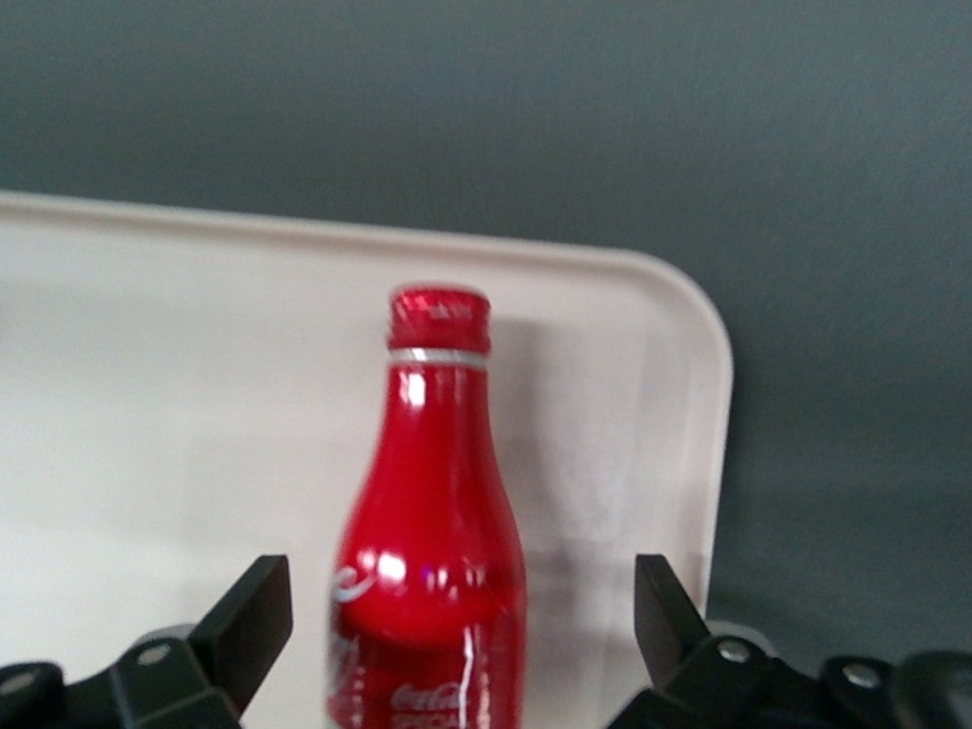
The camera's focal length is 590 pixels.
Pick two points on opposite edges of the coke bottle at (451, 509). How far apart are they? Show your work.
Actual size ≈ 4.2 cm
Opposite edges: (355, 506), (511, 512)
Size in pixels = √((511 − 355)² + (512 − 506)²) = 156 px
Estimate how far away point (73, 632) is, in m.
0.202
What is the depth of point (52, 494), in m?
0.209
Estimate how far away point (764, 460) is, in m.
0.180
